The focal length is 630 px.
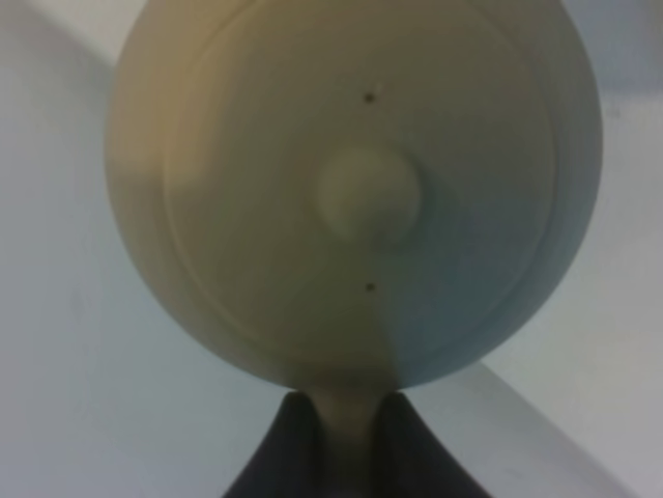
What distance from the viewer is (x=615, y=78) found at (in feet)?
0.646

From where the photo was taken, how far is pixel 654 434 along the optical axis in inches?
11.12

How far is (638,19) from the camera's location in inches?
6.98

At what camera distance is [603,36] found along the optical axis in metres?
0.186

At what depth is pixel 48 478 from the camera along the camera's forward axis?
12.51 inches

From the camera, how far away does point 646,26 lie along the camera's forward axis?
0.584 feet

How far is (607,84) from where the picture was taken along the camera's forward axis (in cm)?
20.0
